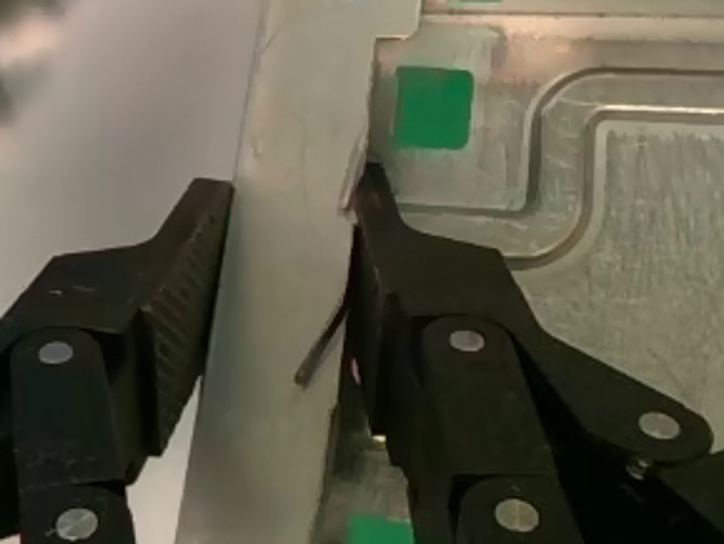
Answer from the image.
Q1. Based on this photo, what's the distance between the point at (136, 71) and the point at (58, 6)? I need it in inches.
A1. 4.2

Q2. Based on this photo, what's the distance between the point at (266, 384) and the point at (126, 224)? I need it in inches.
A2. 18.4

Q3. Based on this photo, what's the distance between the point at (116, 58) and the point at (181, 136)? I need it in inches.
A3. 3.6

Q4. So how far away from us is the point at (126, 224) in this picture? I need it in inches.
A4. 23.9

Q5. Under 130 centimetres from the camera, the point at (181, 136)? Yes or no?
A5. yes

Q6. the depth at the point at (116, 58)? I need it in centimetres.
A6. 67.5

